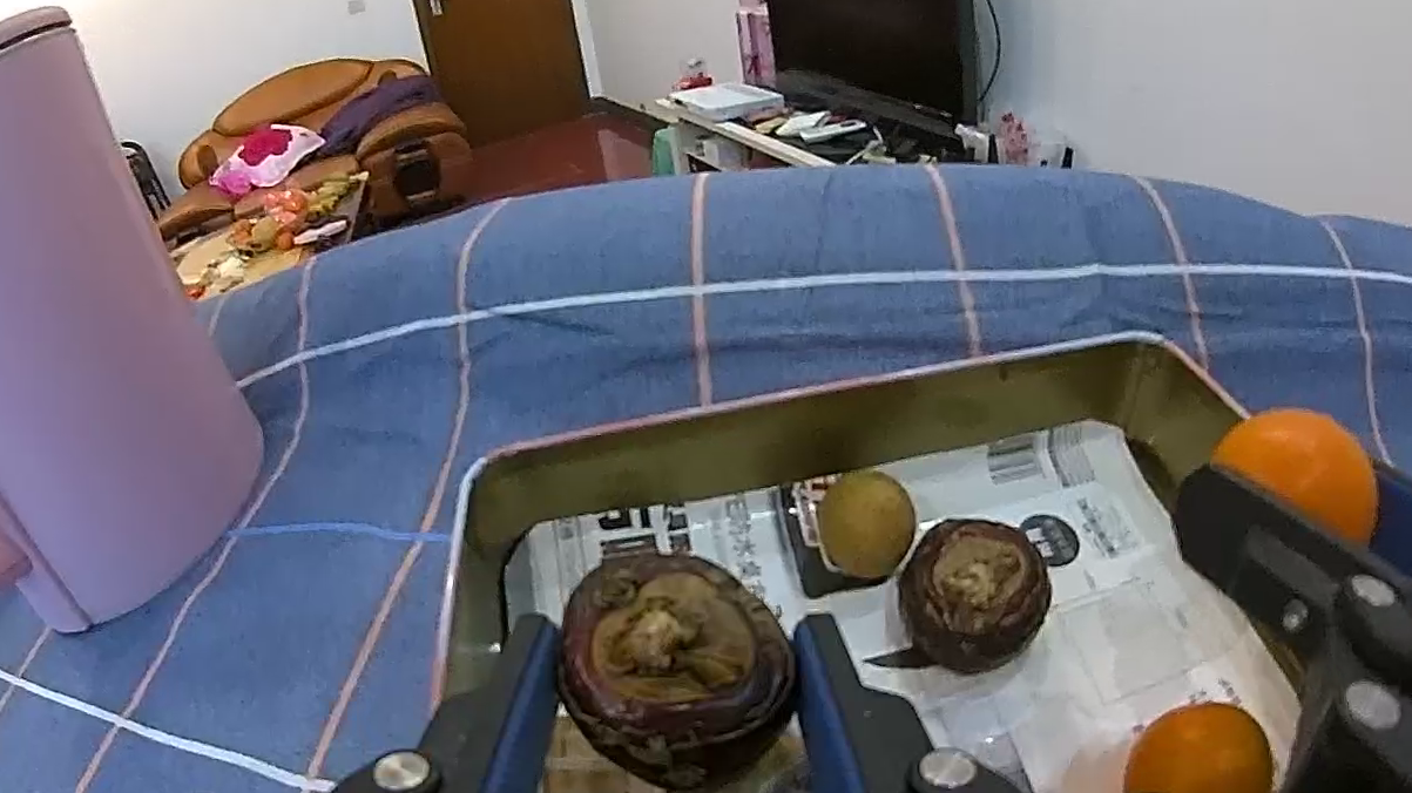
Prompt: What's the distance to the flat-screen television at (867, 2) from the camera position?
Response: ~1349 millimetres

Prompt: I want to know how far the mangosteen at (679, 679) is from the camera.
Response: ~103 millimetres

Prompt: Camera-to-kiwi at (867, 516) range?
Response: ~171 millimetres

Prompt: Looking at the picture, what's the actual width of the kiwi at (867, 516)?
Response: ~25 millimetres

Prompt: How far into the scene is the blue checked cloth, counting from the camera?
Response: ~188 millimetres

